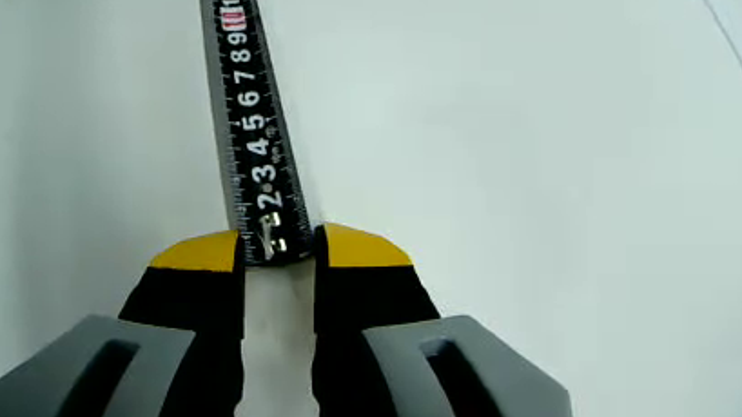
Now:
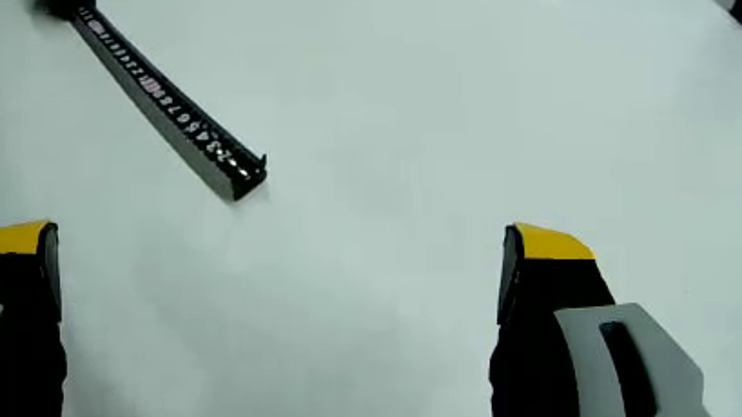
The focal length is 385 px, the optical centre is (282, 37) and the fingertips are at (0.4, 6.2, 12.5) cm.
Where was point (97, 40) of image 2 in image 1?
out of view
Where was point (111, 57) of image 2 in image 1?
out of view
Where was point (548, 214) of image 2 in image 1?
out of view
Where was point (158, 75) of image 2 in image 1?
[250, 7]
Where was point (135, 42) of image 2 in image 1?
out of view
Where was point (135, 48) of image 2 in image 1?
out of view
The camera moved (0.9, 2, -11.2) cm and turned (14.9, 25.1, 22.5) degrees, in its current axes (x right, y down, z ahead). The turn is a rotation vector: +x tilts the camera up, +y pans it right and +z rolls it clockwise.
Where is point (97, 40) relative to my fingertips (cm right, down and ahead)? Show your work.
Match in image 1: out of view, so can't triangulate
Estimated depth ≈ 28.2 cm
Right of the camera ≈ -14.8 cm
Down from the camera ≈ 0.2 cm
From the fingertips = (right, down, depth) - fingertips = (-14.8, 0.2, 28.2) - (0.4, 6.2, 12.5) = (-15.2, -6.0, 15.7) cm
Would the fingertips close on that exact spot? no
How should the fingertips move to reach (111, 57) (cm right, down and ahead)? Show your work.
Match in image 1: out of view, so can't triangulate
Estimated depth ≈ 26.6 cm
Right of the camera ≈ -12.7 cm
Down from the camera ≈ 1.4 cm
From the fingertips = (right, down, depth) - fingertips = (-12.7, 1.4, 26.6) - (0.4, 6.2, 12.5) = (-13.1, -4.8, 14.1) cm
Would the fingertips close on that exact spot? no
